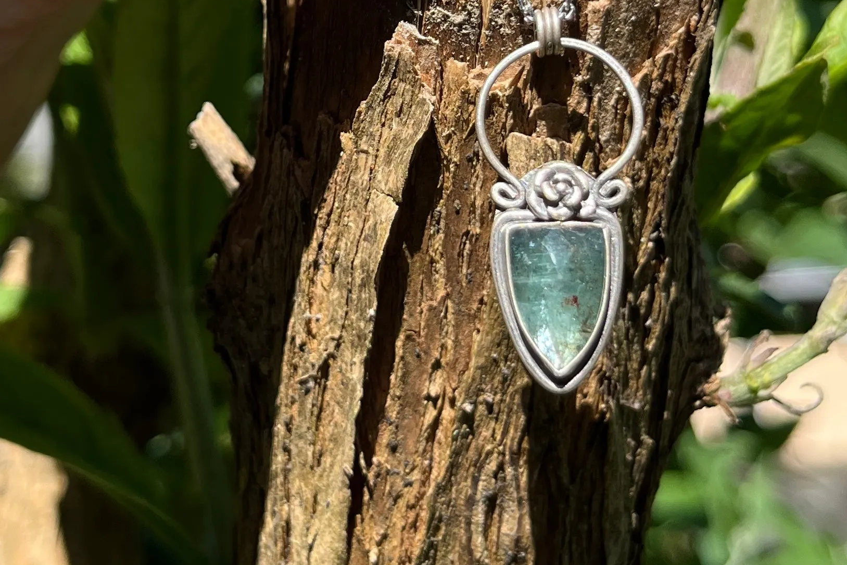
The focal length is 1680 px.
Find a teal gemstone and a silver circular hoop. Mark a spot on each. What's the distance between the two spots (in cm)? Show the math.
Teal gemstone: at (558, 286), depth ≈ 14.9 cm
Silver circular hoop: at (563, 46), depth ≈ 14.9 cm
Gap across the image ≈ 2.1 cm
Depth gap = 14.9 - 14.9 = 0.0 cm
Straight-line distance = sqrt(gap across the image^2 + depth gap^2) = sqrt(2.1^2 + 0.0^2) = 2.1 cm
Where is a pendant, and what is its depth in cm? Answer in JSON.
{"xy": [558, 239], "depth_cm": 14.9}
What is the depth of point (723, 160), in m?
0.180
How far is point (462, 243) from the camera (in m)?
0.155
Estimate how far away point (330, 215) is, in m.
0.158
